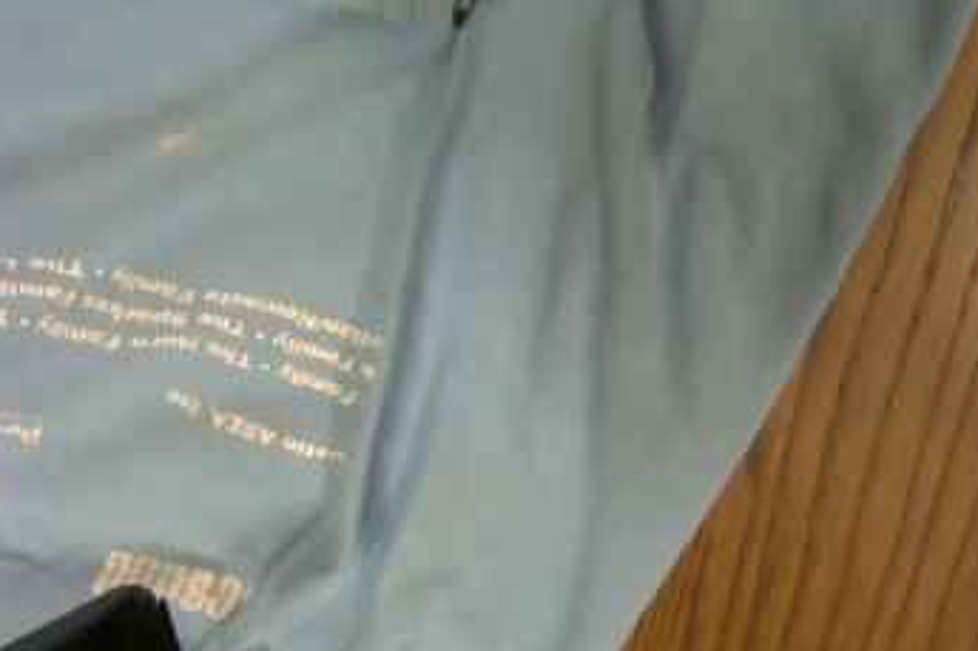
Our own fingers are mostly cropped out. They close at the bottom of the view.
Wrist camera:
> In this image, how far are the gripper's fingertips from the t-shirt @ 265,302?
About 6.7 in.
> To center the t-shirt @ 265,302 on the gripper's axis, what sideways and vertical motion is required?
Left: 3.5 in, down: 1.1 in.
